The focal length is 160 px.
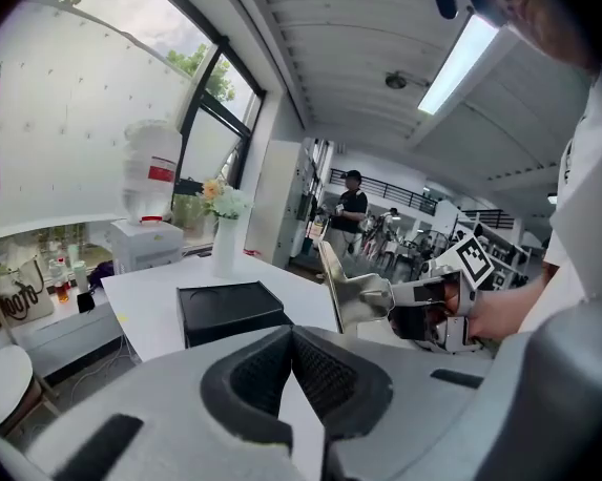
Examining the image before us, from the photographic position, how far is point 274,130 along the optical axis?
1874 mm

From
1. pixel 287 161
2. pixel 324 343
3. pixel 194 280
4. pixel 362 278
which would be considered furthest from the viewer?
pixel 287 161

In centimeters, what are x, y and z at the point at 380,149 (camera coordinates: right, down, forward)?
(152.0, -171.8, 264.3)

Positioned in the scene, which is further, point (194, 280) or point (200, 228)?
point (200, 228)

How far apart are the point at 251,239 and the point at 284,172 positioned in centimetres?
92.4

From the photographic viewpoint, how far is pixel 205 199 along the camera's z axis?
446mm

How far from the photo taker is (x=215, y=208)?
46.0 cm

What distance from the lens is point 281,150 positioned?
5.864ft

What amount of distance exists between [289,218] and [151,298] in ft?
6.07

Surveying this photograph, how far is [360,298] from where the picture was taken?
0.610 ft

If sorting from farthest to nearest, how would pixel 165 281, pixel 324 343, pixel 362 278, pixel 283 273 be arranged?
pixel 283 273 → pixel 165 281 → pixel 362 278 → pixel 324 343

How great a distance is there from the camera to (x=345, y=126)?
2.71 meters

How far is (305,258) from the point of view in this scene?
3165 mm

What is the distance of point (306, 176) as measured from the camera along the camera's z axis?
7.613ft

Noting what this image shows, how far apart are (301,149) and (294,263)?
1.87 meters

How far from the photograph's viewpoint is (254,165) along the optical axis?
1.87m

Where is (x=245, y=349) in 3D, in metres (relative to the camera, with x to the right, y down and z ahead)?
(-0.027, 0.055, 0.067)

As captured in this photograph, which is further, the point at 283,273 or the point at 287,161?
the point at 287,161

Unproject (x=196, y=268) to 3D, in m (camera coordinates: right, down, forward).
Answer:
(-0.437, 0.115, 0.582)

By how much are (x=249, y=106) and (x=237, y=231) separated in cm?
179.0

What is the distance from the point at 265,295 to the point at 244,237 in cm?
170.2

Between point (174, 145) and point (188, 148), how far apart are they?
3.001 ft

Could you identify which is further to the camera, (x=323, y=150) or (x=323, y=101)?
(x=323, y=150)
